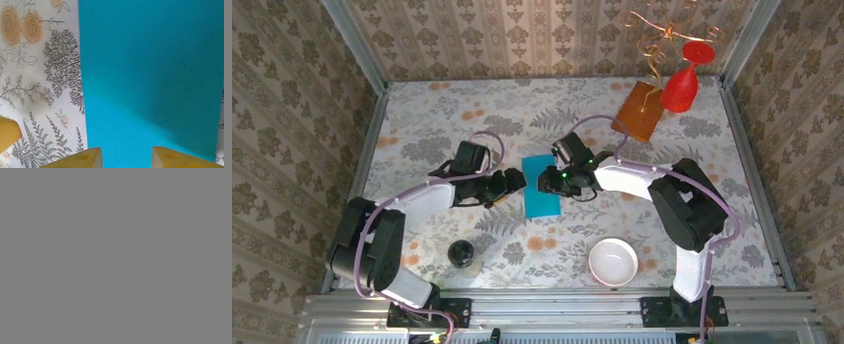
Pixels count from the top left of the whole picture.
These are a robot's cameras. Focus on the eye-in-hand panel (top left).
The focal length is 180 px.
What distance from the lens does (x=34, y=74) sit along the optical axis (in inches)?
7.36

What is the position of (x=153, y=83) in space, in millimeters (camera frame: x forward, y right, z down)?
(111, 25, -1)

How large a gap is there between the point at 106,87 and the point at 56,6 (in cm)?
7.9

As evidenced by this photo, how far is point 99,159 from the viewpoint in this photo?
0.087 m

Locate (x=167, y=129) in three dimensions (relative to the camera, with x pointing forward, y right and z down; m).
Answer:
(0.111, 0.034, 0.028)

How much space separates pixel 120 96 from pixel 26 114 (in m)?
0.131

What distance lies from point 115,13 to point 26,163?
0.212 meters

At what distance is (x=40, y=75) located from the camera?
0.592 feet

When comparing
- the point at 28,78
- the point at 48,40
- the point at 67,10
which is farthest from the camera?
the point at 28,78

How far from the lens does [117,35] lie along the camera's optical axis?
0.399 feet

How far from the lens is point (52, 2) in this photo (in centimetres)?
15.4

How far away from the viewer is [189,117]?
0.101 meters

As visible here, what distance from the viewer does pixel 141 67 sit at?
4.52 inches

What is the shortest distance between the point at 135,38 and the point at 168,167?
76mm

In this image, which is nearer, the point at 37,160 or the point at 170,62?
the point at 170,62

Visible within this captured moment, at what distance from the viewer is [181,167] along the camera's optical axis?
0.068m
